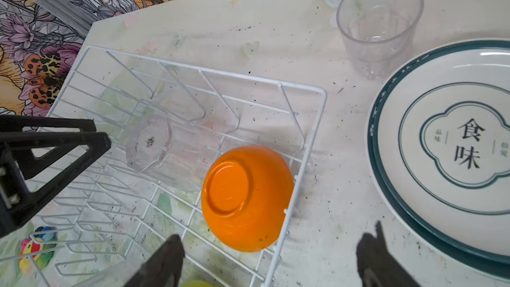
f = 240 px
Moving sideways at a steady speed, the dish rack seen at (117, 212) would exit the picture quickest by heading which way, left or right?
left
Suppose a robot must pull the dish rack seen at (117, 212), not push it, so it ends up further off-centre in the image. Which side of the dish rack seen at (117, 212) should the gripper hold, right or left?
left
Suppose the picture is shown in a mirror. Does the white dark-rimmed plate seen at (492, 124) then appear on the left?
yes
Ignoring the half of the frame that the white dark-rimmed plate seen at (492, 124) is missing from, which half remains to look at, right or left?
right
